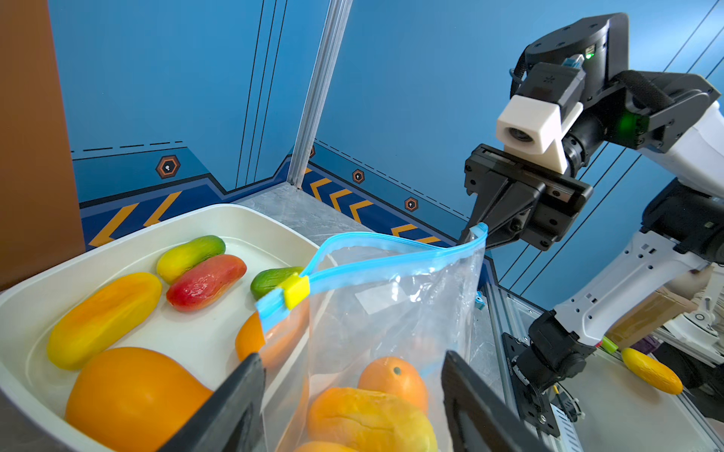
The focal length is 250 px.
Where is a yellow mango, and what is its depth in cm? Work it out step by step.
Location: (121, 305)
Endpoints: (88, 298), (119, 339)
Apparent span = √((119 − 88)² + (339 − 298)²) = 51 px
Actual span ≈ 5.7 cm
Depth = focal length × actual span / apparent span = 250 × 5.7 / 51 = 27.9 cm
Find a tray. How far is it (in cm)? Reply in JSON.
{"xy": [194, 338], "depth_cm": 35.2}
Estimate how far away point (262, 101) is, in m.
0.63
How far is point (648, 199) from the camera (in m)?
0.62
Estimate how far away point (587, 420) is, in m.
0.51
